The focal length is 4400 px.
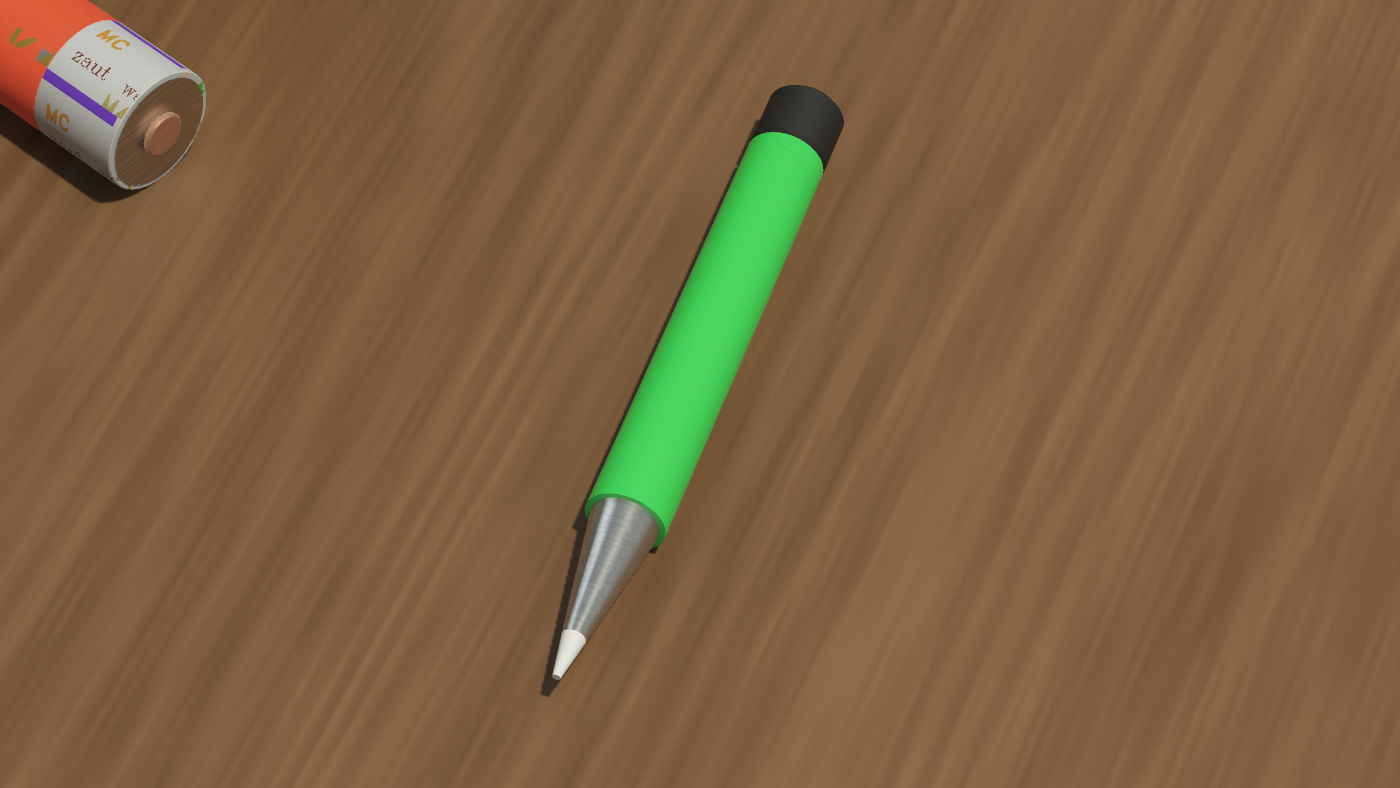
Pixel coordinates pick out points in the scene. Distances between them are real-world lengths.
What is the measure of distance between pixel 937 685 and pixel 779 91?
0.107 m

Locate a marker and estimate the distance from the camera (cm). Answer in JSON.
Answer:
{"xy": [699, 353], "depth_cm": 64.7}

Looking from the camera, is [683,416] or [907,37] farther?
[907,37]

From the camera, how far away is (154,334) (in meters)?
0.665

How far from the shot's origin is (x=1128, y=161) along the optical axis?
0.688 meters

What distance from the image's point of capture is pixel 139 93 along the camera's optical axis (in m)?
0.668

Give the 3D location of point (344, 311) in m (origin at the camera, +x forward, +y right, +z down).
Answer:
(0.668, -0.054, -0.013)

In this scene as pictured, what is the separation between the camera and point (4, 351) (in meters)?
0.662

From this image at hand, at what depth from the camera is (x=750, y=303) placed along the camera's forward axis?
2.154 feet

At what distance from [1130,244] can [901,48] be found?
53 millimetres

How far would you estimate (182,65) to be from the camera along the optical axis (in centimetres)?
67.6

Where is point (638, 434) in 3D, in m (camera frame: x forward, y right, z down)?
(0.638, -0.009, 0.006)

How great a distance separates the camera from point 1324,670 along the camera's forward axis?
2.059 ft

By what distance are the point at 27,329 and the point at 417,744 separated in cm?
9.7

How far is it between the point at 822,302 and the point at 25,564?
0.416ft

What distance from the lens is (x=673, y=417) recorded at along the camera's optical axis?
0.640 metres

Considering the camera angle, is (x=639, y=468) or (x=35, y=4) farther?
(x=35, y=4)
